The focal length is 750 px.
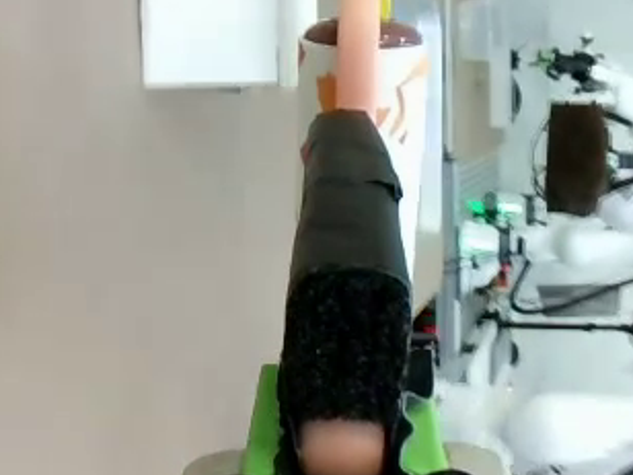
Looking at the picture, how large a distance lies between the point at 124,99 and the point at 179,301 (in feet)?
0.474

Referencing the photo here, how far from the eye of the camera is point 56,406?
1.256 feet

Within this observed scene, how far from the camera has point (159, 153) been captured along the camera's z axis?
18.20 inches

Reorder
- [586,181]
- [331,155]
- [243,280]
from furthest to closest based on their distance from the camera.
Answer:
[586,181] → [243,280] → [331,155]

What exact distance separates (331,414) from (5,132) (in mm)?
279

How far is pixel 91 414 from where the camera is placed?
16.17 inches

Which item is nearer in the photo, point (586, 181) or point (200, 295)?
point (200, 295)

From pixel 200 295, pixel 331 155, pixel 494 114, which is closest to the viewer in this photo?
pixel 331 155

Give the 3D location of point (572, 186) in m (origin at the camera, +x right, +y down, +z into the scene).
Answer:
(0.355, -0.066, 0.991)

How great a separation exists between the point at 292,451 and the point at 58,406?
0.300 meters

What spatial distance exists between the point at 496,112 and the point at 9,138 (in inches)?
95.87

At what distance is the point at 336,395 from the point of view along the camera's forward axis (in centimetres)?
11.5

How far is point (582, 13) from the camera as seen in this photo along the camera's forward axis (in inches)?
139.58

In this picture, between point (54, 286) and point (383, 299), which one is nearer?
point (383, 299)

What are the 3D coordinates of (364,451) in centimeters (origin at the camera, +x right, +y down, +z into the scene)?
(0.8, 3.5, 11.7)

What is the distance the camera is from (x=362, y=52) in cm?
20.3

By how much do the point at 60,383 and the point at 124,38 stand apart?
202 millimetres

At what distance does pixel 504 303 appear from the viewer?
104.86 inches

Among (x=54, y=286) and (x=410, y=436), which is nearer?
(x=410, y=436)

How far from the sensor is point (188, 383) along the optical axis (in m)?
0.508

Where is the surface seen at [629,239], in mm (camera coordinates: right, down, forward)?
(906, 20, 2031)

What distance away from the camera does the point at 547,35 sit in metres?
3.633

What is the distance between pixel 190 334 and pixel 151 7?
221mm
